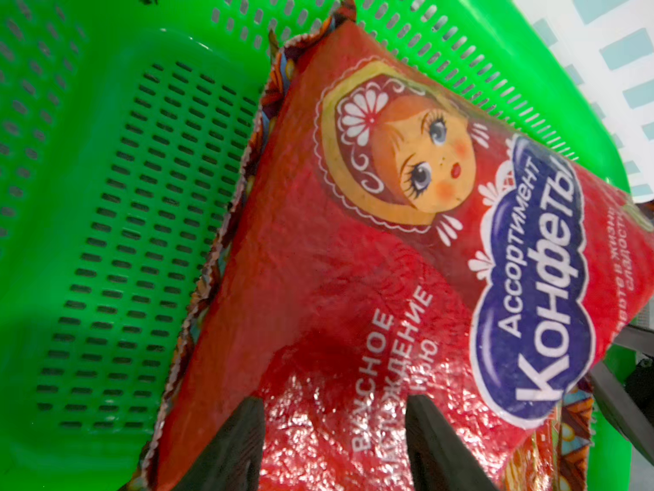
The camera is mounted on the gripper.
Does the green basket near (83, 108) lie closer than 30 centimetres to the tips of the claw? Yes or no? yes
Report the horizontal and vertical correction that brings the gripper in line with the red candy bag near (431, 254). Measure in cm. right 3.9 / up 3.7
Determine the axial distance between the fingertips and the red candy bag near (431, 254). Measure in cm. 3.6
